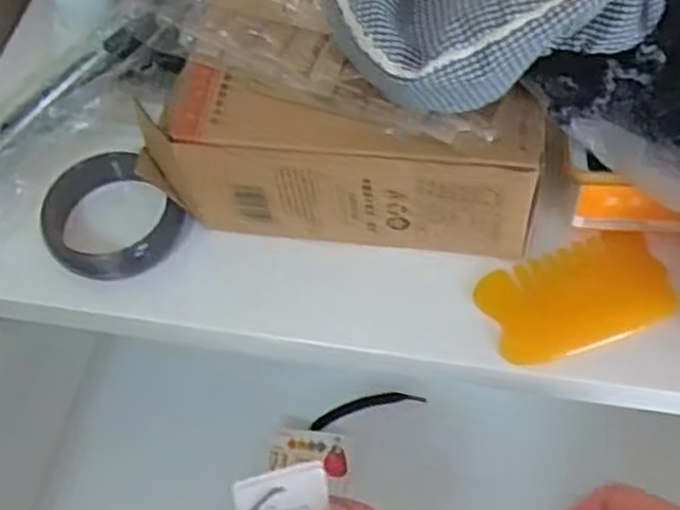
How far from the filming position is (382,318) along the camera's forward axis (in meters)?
0.55

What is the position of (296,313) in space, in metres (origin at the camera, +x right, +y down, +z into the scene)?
(-0.028, 0.037, 0.535)

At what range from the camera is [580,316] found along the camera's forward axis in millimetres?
401

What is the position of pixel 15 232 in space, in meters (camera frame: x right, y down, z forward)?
(-0.162, -0.011, 0.427)

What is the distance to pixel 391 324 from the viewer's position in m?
0.55

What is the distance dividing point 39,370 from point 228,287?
130mm

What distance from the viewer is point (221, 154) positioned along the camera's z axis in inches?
14.65

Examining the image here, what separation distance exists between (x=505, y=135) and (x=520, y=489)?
0.962 feet

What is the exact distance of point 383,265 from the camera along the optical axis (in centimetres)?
54.2

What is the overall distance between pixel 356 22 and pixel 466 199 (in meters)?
0.10

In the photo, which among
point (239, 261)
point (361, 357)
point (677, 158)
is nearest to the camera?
point (677, 158)

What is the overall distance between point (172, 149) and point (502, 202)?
14.9 centimetres

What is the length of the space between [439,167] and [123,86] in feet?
0.56

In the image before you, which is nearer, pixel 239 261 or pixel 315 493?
pixel 315 493

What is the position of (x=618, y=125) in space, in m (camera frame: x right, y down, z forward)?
(0.117, -0.055, 0.340)

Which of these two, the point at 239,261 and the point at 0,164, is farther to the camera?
the point at 239,261

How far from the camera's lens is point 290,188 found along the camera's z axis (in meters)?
0.38

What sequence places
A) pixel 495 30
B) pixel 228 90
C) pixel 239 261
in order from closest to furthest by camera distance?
pixel 495 30 < pixel 228 90 < pixel 239 261

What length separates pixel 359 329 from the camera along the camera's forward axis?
0.55 meters

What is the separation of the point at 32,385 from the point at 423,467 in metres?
0.25

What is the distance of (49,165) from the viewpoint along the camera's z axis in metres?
0.42

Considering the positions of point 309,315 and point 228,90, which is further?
point 309,315

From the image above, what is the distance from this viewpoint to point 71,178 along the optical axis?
429 mm
